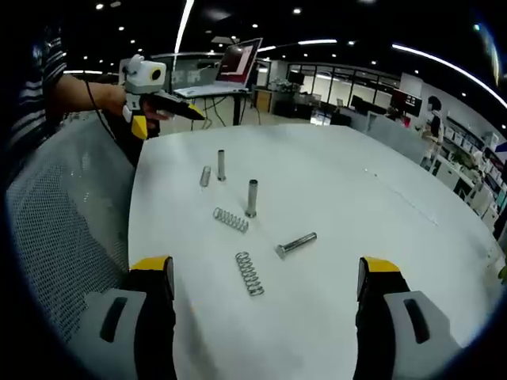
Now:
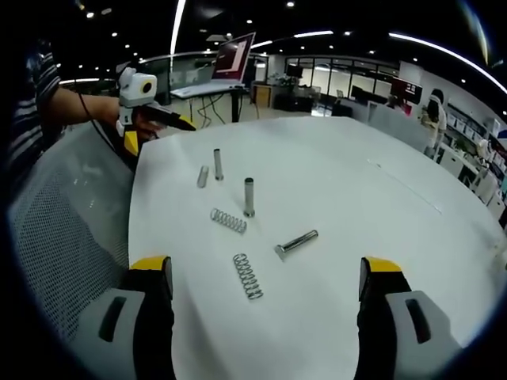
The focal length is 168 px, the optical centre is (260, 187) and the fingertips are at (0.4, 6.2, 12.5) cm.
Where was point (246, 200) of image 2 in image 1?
[249, 201]
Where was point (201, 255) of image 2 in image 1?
[203, 253]
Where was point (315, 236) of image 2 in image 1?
[313, 238]
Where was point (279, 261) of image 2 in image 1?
[279, 261]
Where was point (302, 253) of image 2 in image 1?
[301, 254]
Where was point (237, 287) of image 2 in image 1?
[238, 284]
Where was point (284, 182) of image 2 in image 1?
[285, 186]
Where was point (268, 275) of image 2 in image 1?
[269, 273]
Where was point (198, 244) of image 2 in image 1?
[200, 242]
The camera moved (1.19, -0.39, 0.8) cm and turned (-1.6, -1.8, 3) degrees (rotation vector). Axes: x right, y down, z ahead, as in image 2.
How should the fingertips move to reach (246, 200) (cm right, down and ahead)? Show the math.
In image 1: (249, 201)
Lens distortion: too large to triangulate
Estimated depth ~ 22.2 cm
Right of the camera = (x - centre x) * depth / focal length = (246 - 260) * 22.2 / 168 = -1.9 cm
Down from the camera = (y - centre y) * depth / focal length = (200 - 187) * 22.2 / 168 = 1.7 cm
From the fingertips = (right, down, depth) - fingertips = (-1.9, 1.7, 22.2) - (0.4, 6.2, 12.5) = (-2.3, -4.5, 9.7) cm
Between the fingers? no
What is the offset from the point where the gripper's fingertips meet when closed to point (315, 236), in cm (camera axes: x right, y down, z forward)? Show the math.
In image 1: (313, 238)
Lens distortion: small
With the camera's turn undone = (313, 238) rotated by (1.6, 1.8, -3) degrees = (321, 230)
Disparity in x = 321 - 315 = 6 px, too small to triangulate
Estimated depth ~ 20.5 cm
Right of the camera ~ 7.1 cm
Down from the camera ~ 6.3 cm
From the fingertips = (right, down, depth) - fingertips = (7.1, 6.3, 20.5) - (0.4, 6.2, 12.5) = (6.7, 0.1, 8.0) cm
Between the fingers? no
